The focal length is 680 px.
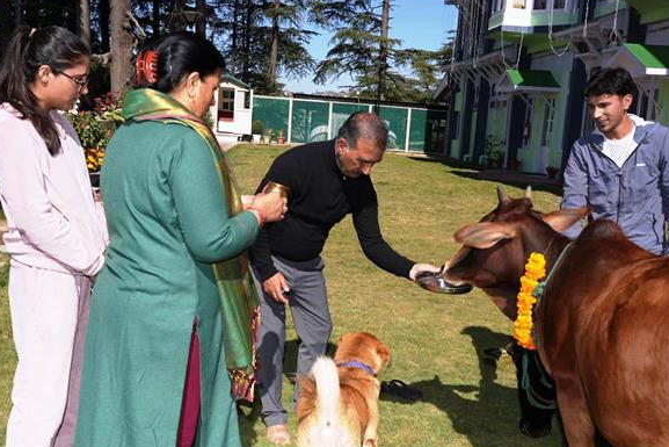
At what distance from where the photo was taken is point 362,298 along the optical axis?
8.79m

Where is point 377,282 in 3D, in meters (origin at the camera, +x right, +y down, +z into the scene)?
(0.62, 0.86, 9.71)

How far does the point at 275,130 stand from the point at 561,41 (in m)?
20.9

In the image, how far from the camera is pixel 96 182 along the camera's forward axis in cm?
1348

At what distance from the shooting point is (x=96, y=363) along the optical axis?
2873 millimetres

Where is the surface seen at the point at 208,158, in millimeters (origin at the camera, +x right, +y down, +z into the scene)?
(-495, -254, 2687)

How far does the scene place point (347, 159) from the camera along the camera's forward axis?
4.54m

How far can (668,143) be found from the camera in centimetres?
472

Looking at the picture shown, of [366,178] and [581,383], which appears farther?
[366,178]

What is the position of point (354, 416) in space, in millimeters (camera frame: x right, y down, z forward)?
(107, 1041, 3612)

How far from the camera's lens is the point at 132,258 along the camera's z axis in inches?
108

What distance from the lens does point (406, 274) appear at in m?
5.00

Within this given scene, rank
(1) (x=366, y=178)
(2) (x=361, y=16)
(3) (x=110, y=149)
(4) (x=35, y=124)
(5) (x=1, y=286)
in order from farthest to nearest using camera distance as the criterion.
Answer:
(2) (x=361, y=16)
(5) (x=1, y=286)
(1) (x=366, y=178)
(4) (x=35, y=124)
(3) (x=110, y=149)

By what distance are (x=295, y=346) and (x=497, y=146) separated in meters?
26.7

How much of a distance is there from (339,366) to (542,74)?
24813mm

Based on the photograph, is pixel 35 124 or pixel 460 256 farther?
pixel 460 256

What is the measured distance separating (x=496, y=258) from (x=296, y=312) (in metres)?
1.66

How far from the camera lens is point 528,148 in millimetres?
29129

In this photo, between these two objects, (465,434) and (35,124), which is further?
(465,434)

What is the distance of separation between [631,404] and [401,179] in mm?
19827

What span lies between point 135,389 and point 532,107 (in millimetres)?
28091

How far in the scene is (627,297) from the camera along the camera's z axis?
2.99 m

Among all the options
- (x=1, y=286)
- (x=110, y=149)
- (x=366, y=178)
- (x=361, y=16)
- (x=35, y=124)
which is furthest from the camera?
(x=361, y=16)
